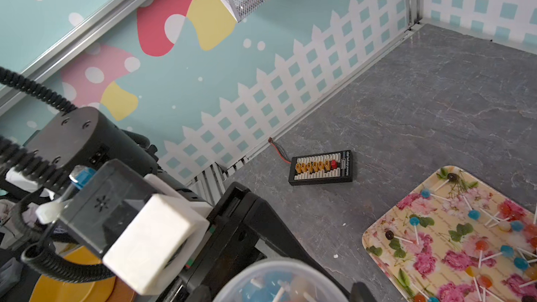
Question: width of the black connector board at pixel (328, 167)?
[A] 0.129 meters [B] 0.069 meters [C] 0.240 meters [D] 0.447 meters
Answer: B

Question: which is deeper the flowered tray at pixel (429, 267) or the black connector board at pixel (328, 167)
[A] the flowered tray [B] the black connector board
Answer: B

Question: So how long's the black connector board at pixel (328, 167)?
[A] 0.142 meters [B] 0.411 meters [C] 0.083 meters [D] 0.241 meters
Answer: A

